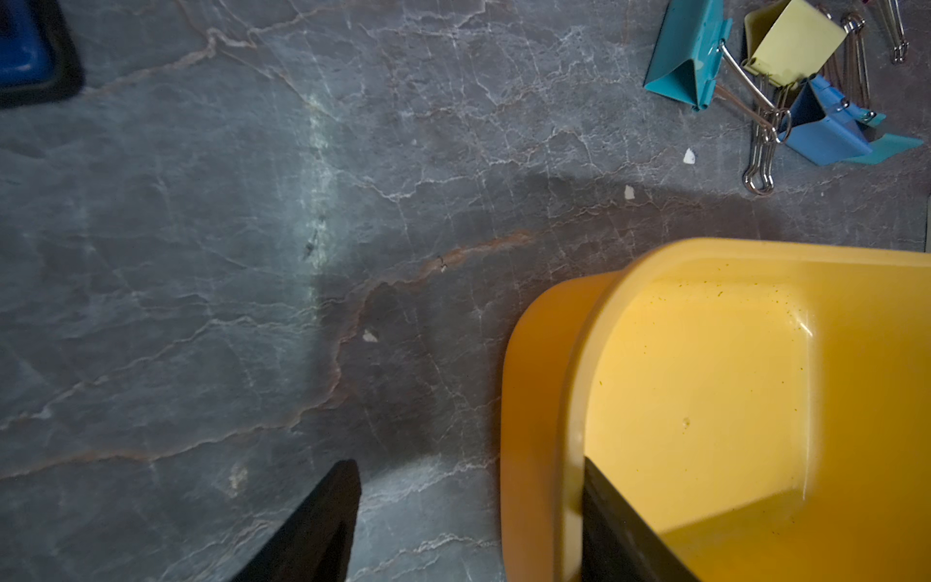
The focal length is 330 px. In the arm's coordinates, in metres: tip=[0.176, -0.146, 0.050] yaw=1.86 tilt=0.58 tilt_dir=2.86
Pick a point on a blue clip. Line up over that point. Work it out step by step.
Blue clip: at (696, 29)
Where the gripper would land: (428, 419)
Offset right in the image ≈ 0.125 m
Offset up in the image ≈ 0.167 m
Image right, in the arm's axes = (cos(yaw), sin(yaw)) = (cos(1.86), sin(1.86)) = (-0.285, 0.958)
Image up, in the arm's axes = (-sin(yaw), cos(yaw)) = (-0.958, -0.285)
Move = offset right × image right + offset up × image up = 0.125 × (-0.285, 0.958) + 0.167 × (-0.958, -0.285) = (-0.196, 0.072) m
Goal = tip + move = (0.176, -0.146) + (-0.196, 0.072) = (-0.020, -0.074) m
Distance to move = √((-0.196)² + 0.072²) = 0.209 m
Lined up already (within 0.02 m)? 0.209 ≥ 0.02, so no
